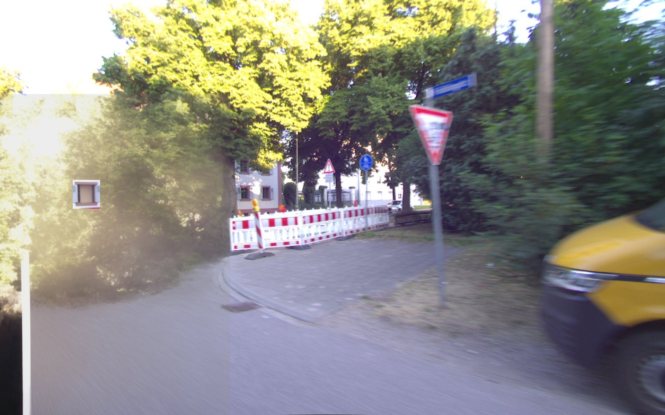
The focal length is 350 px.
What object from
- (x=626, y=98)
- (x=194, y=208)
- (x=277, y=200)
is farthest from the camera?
(x=277, y=200)

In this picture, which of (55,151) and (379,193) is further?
(379,193)

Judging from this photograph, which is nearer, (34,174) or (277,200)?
(34,174)

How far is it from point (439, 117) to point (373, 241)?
740 centimetres

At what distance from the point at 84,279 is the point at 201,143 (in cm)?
1560

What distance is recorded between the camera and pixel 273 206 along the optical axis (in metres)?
42.4

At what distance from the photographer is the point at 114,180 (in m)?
29.1

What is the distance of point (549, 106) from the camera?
565 cm

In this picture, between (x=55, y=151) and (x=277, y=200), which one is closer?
(x=55, y=151)

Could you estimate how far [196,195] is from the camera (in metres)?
35.1

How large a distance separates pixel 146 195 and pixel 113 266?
24537 millimetres

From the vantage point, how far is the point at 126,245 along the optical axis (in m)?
13.6

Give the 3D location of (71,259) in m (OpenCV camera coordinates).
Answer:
(-7.77, 1.58, 10.48)

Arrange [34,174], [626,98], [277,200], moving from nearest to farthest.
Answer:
1. [626,98]
2. [34,174]
3. [277,200]

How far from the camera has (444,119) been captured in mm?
4495

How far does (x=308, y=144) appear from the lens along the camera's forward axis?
98.5 ft

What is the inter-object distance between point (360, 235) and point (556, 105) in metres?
7.77

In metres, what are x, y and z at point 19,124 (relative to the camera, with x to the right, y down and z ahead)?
(-33.08, -8.52, 37.12)

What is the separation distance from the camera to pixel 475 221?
11928 millimetres

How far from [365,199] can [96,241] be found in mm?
46180

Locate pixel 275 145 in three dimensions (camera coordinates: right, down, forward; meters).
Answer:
(-4.41, -5.05, 29.30)

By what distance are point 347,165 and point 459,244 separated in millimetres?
23545

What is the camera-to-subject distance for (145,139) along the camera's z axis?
1918 centimetres
